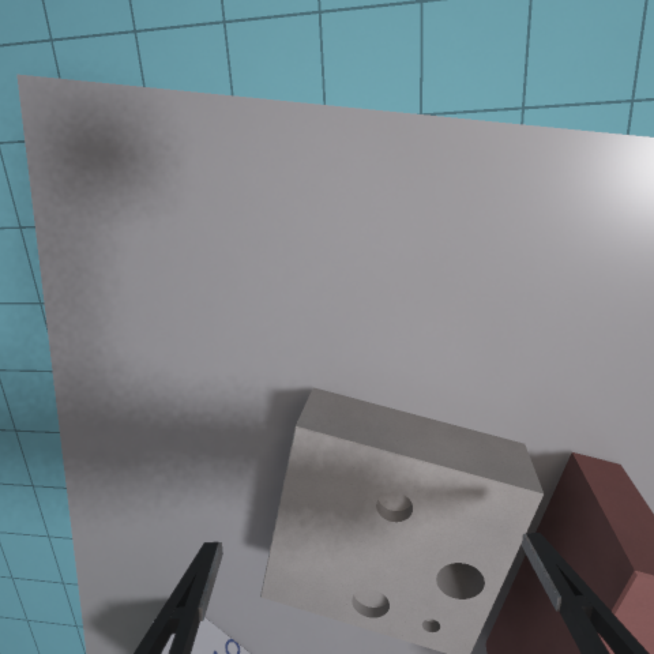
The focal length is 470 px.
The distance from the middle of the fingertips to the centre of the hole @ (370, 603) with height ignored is 6.2 centimeters.
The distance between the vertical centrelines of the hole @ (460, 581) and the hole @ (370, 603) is 3.9 centimeters.
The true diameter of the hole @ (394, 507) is 1.4 centimeters.
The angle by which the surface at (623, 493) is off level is 90°.
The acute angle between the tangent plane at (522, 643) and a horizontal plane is 90°.
